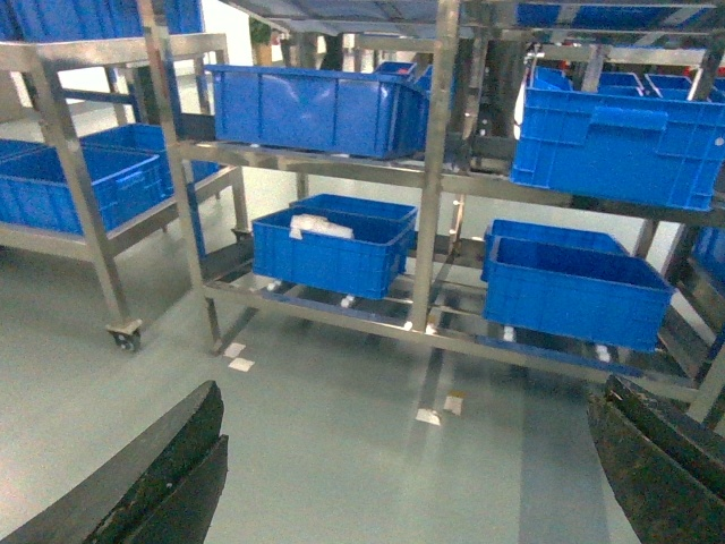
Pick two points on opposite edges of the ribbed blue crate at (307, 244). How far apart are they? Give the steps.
Real span ≈ 43.4 cm
Opposite edges: (254, 234), (399, 263)
Span in the image = sqrt((399 - 254)^2 + (263 - 234)^2) = 148 px
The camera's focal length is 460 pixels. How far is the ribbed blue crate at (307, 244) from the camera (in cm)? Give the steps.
Depth = focal length * real span / span in the image = 460 * 43.4 / 148 = 134.9 cm
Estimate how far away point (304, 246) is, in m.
1.30
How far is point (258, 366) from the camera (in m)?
1.43
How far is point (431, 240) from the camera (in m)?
1.04
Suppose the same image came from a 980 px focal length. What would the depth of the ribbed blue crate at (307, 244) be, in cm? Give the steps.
Depth = focal length * real span / span in the image = 980 * 43.4 / 148 = 287.4 cm
